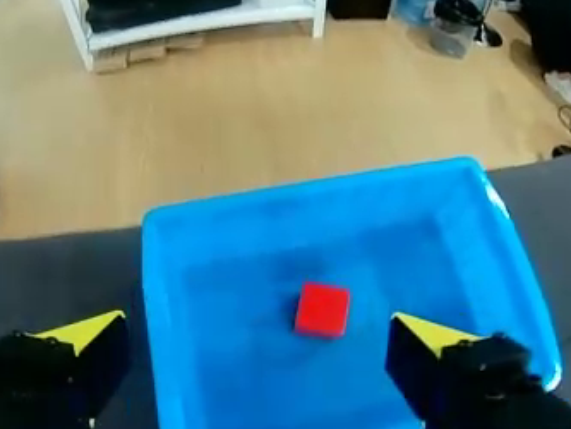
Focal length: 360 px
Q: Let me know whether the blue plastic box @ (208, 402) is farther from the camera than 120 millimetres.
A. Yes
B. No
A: A
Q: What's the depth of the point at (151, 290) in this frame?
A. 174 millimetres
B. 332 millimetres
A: A
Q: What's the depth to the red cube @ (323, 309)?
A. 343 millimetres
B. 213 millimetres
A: B
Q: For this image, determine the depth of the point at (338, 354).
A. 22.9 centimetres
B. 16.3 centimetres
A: A
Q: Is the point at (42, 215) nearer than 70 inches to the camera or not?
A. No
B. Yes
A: B
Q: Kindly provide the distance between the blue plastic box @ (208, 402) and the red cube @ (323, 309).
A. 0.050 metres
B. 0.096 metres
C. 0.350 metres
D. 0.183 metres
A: B
